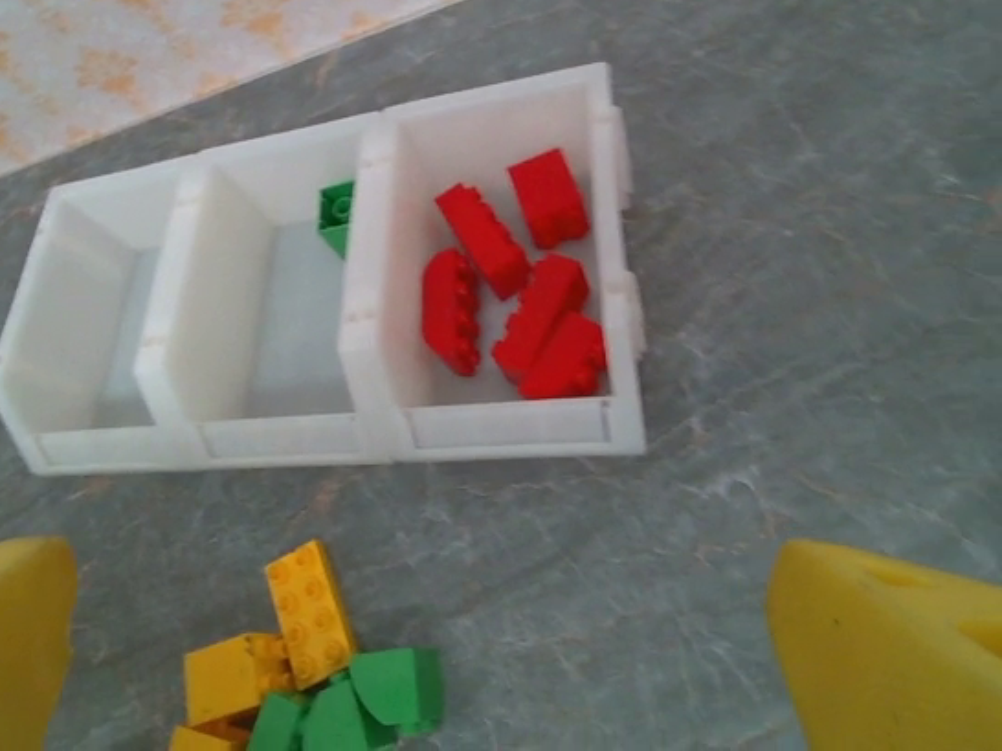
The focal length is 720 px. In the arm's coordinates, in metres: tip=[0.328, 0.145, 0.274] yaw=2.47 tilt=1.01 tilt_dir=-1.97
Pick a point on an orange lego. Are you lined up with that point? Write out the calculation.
Orange lego: pixel (311, 612)
Where the gripper would land if lowered straight down: (664, 654)
Offset right in the picture: about -0.164 m
Offset up in the picture: about 0.022 m
Picture right, in the arm's axes = (cos(yaw), sin(yaw)) = (cos(2.47), sin(2.47)) = (-0.783, 0.622)
Picture up, in the arm's axes = (-sin(yaw), cos(yaw)) = (-0.622, -0.783)
Move = offset right * picture right + offset up * picture up = -0.164 * (-0.783, 0.622) + 0.022 * (-0.622, -0.783) = (0.115, -0.119) m
Target = tip + move = (0.328, 0.145) + (0.115, -0.119) = (0.443, 0.026) m
Distance to move = sqrt(0.115^2 + (-0.119)^2) = 0.165 m
Lined up (within 0.02 m)? 0.165 >= 0.02, so no
